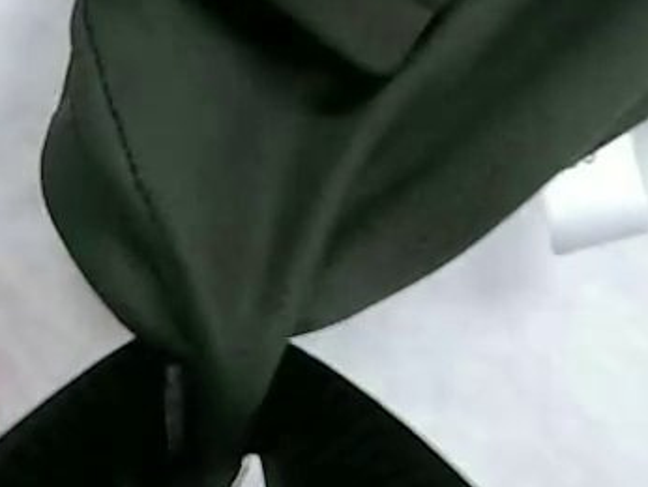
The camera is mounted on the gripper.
I'm checking: the surface at <240, 379> further than 50mm from the camera?
yes
Distance between the surface at <647, 117> and the surface at <637, 132> please
around 5mm
If you measured straight from the surface at <240, 379> to the surface at <246, 266> with a ruler, what would you get?
around 17mm
In three-dimensional space, how far apart are the surface at <371, 330> and the surface at <444, 326>?
around 14mm
Estimate the distance from the camera to the surface at <371, 330>.
around 165mm
What's the depth to the surface at <647, 117>?
around 145mm
